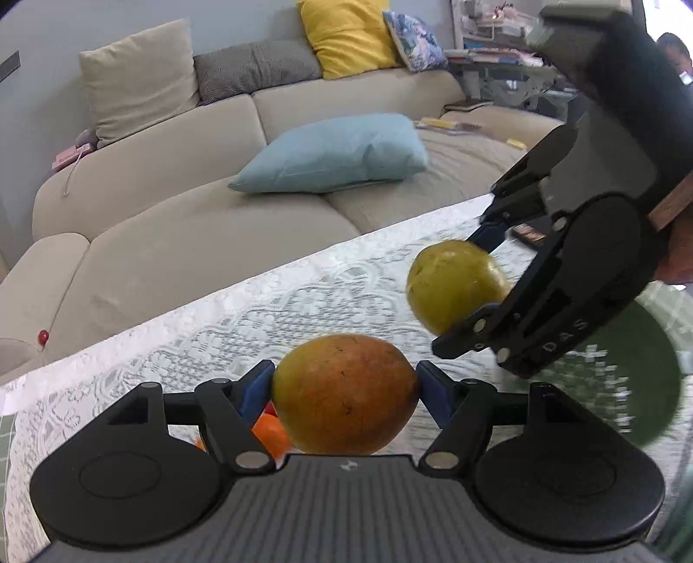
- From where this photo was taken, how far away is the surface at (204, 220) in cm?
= 66.9
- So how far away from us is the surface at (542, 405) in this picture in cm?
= 7.5
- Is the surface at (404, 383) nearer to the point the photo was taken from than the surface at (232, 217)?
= yes
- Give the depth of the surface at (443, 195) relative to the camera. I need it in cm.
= 65.4
